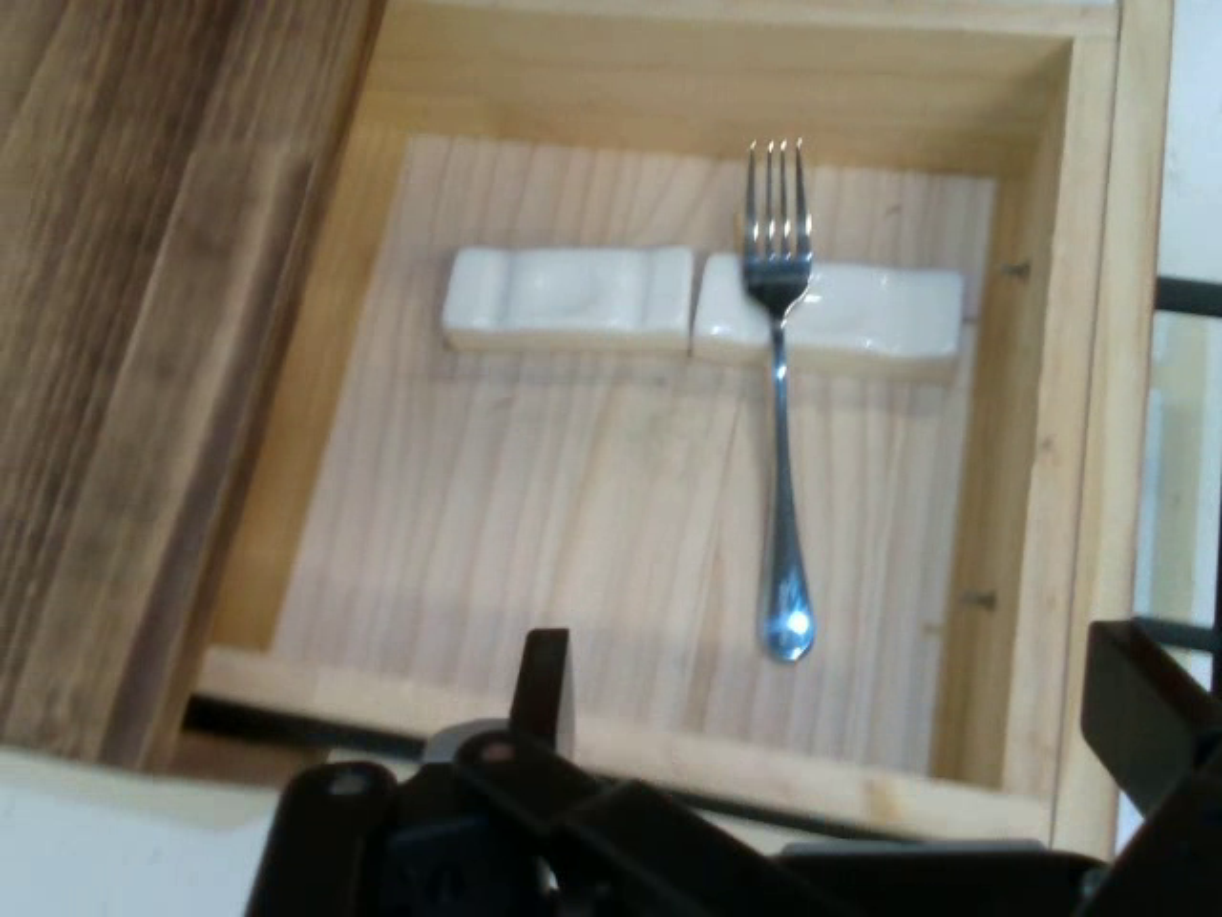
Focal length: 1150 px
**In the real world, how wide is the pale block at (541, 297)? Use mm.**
43 millimeters

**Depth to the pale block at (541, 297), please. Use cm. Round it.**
48 centimeters

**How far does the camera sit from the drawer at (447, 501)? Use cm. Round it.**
48 centimeters

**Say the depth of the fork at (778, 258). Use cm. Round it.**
46 centimeters

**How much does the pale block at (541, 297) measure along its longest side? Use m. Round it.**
0.10 meters

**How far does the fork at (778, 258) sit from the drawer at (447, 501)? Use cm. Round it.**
17 centimeters

